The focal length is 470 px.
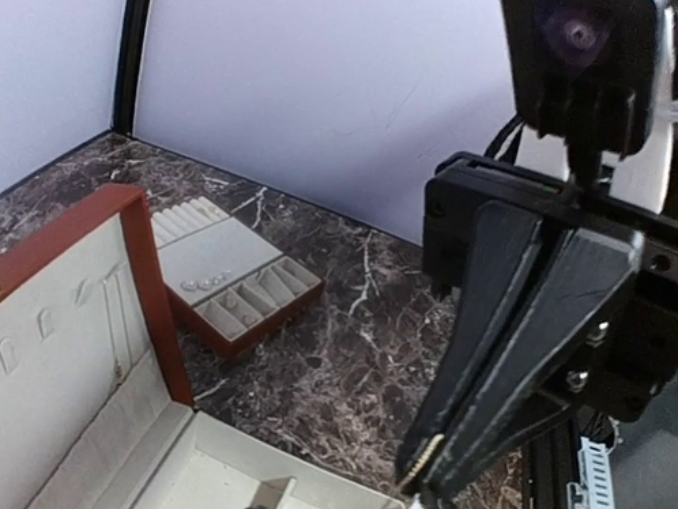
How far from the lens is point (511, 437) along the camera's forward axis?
0.375ft

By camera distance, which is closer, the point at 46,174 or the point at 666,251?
the point at 666,251

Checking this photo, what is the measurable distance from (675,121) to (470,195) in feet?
0.22

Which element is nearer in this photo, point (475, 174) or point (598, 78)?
point (598, 78)

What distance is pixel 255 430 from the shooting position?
37.9 cm

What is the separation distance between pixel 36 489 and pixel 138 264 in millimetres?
141

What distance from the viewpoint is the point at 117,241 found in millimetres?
239

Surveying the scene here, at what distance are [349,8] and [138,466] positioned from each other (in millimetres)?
618

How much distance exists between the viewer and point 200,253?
0.51 m

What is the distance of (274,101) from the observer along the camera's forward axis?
712mm

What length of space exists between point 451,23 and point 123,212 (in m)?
0.54

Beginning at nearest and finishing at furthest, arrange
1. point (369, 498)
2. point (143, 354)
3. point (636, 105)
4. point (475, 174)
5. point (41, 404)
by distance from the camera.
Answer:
point (636, 105), point (475, 174), point (41, 404), point (143, 354), point (369, 498)

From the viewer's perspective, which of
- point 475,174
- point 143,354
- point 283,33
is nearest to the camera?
point 475,174

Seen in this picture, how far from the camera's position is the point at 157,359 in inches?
11.56

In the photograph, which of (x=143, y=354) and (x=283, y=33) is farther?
(x=283, y=33)

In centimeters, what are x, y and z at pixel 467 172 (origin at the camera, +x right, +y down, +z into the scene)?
(4.1, -2.7, 14.6)

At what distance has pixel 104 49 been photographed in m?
0.65

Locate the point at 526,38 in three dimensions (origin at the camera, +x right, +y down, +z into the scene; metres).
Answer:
(0.041, -0.048, 0.091)

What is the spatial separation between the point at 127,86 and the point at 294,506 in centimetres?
72.0

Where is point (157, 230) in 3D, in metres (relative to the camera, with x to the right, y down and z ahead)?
(-0.213, -0.029, 0.520)

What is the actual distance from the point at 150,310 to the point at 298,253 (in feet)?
1.10

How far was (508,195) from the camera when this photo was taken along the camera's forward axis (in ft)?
0.43

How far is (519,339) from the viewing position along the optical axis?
10.3cm
